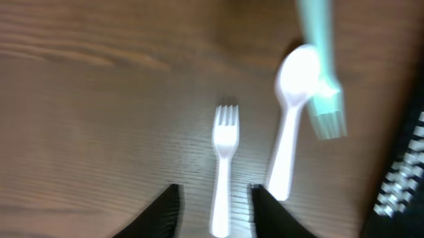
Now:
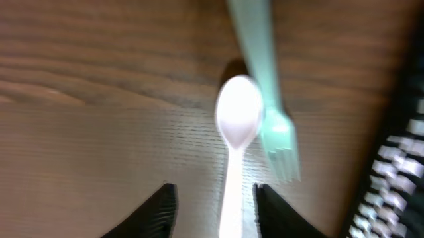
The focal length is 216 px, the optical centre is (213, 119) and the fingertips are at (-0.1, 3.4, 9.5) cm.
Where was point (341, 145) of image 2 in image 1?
[376, 111]
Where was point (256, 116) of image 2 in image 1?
[315, 78]
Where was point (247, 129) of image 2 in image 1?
[305, 90]
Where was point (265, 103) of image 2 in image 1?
[321, 70]
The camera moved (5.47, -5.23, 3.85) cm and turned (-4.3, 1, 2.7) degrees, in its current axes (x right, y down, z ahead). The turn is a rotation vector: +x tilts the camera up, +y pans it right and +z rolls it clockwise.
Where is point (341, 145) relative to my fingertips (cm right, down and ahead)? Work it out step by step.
Same point in image 1: (376, 111)
Lens distortion: small
With the camera's turn undone = (376, 111) rotated by (4.3, -1, -2.7) degrees = (370, 87)
Disparity in y = 87 - 145 = -58 px
Pixels from centre = 87 - 119 = -32 px
Depth = (focal length × move down - pixels from centre × move ahead) / disparity = (216 × (-5.23) - (-32) × 3.85) / (-58) = (-1129.68 - (-123.2)) / (-58) = -1006.48 / (-58) = 17.4 cm
Right of the camera = (x - centre x) × depth / focal length = (341 - 213) × 17.4 / 216 = 10.3 cm
Down from the camera = (y - centre y) × depth / focal length = (145 - 119) × 17.4 / 216 = 2.1 cm
From the fingertips = (right, down, depth) - fingertips = (10.3, 2.1, 17.4) - (-0.1, 3.4, 9.5) = (10.4, -1.3, 7.9) cm
Between the fingers? no
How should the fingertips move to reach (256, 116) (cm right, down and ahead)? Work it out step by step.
Same point in image 1: (315, 78)
Lens distortion: small
With the camera's turn undone = (315, 78) rotated by (4.3, -1, -2.7) degrees = (310, 57)
Disparity in y = 57 - 116 = -59 px
Pixels from centre = 57 - 119 = -62 px
Depth = (focal length × move down - pixels from centre × move ahead) / disparity = (216 × (-5.23) - (-62) × 3.85) / (-59) = (-1129.68 - (-238.7)) / (-59) = -890.98 / (-59) = 15.1 cm
Right of the camera = (x - centre x) × depth / focal length = (256 - 213) × 15.1 / 216 = 3.0 cm
Down from the camera = (y - centre y) × depth / focal length = (116 - 119) × 15.1 / 216 = -0.2 cm
From the fingertips = (right, down, depth) - fingertips = (3.0, -0.2, 15.1) - (-0.1, 3.4, 9.5) = (3.1, -3.6, 5.6) cm
Between the fingers? no
